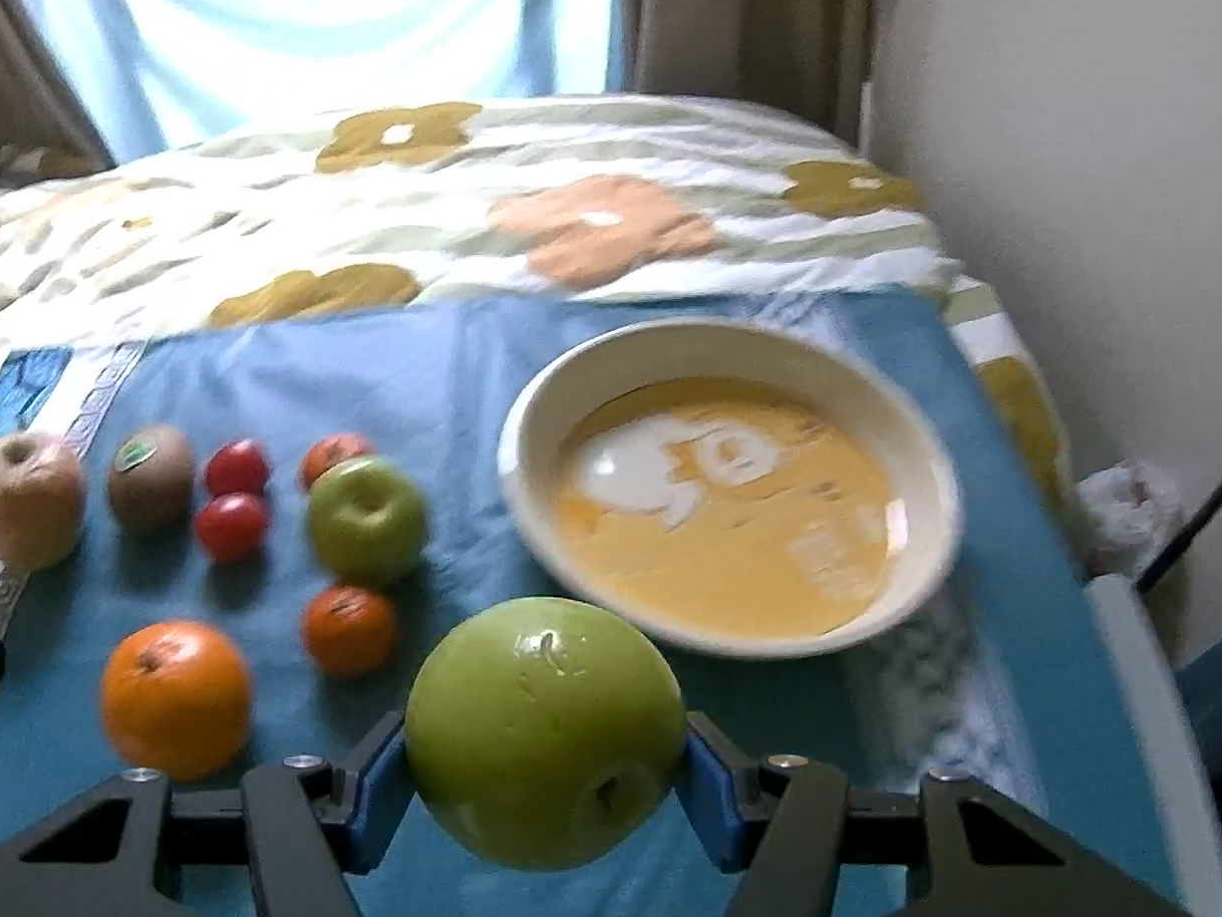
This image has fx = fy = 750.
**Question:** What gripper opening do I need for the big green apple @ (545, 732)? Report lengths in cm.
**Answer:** 4.6

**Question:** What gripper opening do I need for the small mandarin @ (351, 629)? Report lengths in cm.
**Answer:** 3.7

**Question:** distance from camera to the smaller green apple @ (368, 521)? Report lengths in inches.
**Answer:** 11.0

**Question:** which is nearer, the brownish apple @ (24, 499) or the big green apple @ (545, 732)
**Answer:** big green apple

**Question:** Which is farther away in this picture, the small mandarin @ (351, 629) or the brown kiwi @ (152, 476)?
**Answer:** brown kiwi

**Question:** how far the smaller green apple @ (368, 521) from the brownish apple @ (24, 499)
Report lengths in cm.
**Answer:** 17.5

